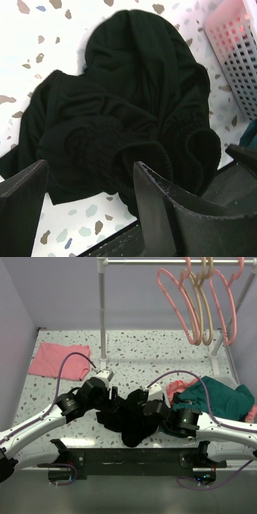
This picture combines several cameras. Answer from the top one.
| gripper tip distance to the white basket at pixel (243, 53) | 26.6 cm |
